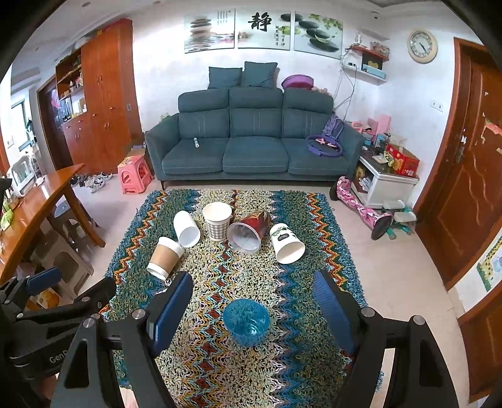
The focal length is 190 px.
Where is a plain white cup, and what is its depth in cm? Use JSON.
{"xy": [187, 229], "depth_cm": 45.0}
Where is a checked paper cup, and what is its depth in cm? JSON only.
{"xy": [216, 221], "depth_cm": 44.3}
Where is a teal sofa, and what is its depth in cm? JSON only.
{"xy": [253, 138], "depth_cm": 191.6}
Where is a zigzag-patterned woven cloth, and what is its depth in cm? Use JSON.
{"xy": [251, 370], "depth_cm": 27.0}
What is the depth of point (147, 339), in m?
0.064
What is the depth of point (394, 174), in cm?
138.0
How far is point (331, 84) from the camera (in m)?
1.719
